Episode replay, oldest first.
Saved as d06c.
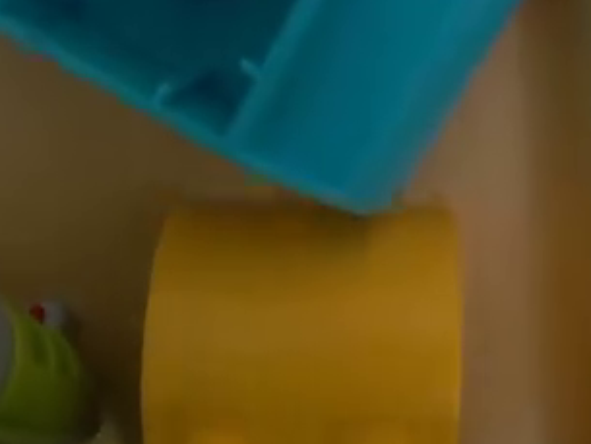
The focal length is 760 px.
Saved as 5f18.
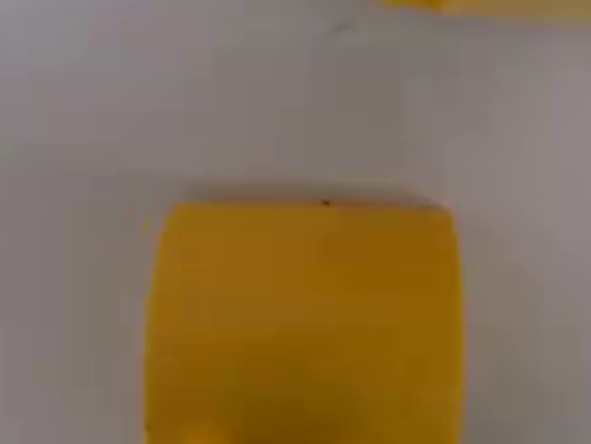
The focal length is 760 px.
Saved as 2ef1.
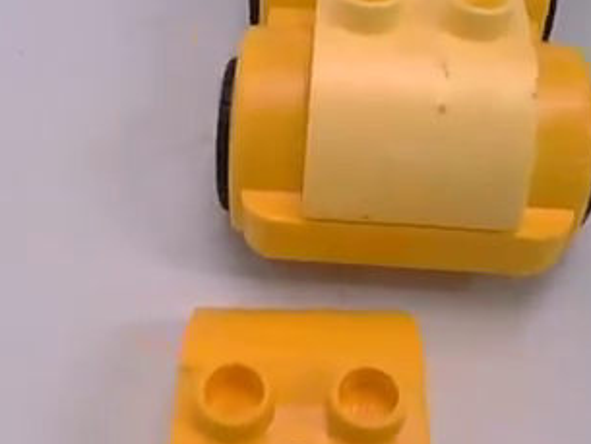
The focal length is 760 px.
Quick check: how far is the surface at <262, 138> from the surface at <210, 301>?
0.031 m
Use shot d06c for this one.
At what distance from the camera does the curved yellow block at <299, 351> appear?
0.071 m
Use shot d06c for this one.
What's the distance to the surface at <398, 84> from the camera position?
0.064 m
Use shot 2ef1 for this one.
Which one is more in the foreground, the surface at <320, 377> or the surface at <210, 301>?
The surface at <320, 377>
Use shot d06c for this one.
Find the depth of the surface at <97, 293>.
0.096 m
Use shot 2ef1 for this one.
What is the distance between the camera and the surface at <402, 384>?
0.093 m
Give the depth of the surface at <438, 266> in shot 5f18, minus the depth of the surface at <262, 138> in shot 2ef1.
-0.036 m
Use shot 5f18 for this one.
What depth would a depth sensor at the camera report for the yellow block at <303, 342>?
0.074 m
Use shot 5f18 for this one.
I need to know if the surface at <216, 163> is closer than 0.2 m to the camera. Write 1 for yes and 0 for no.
1
